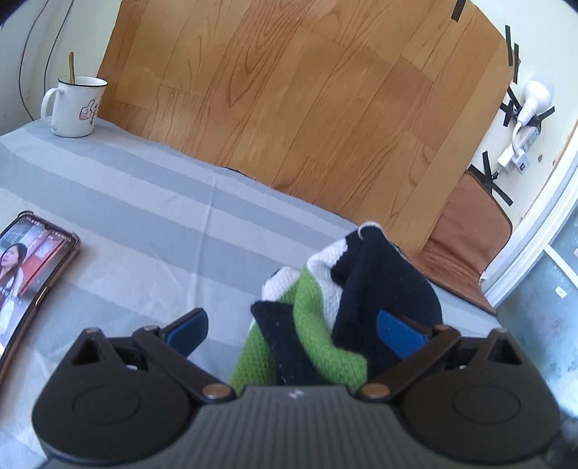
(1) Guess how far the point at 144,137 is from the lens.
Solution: Around 15.3in.
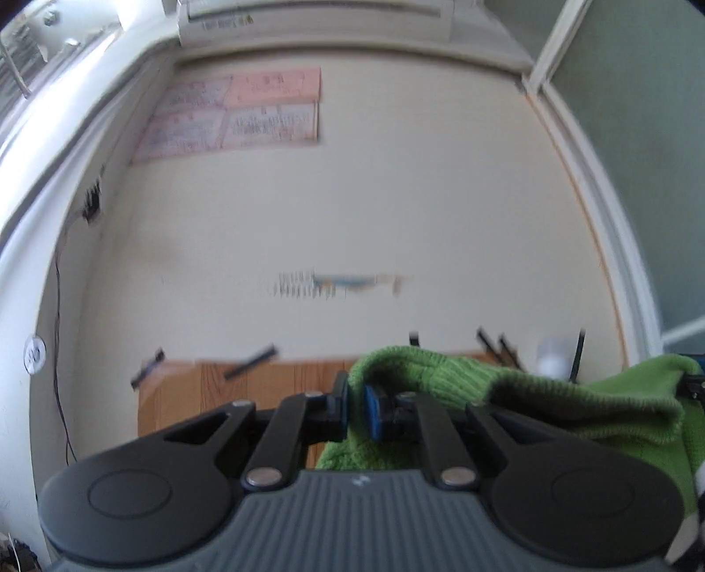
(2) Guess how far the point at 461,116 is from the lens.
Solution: Around 34.0in.
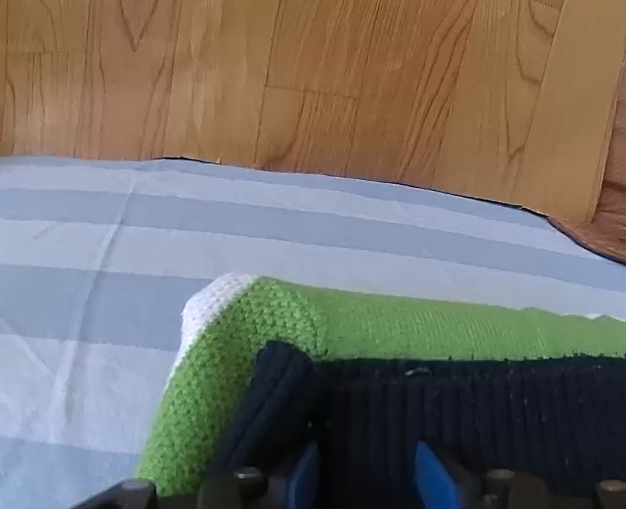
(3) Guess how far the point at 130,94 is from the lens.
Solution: Around 17.1in.
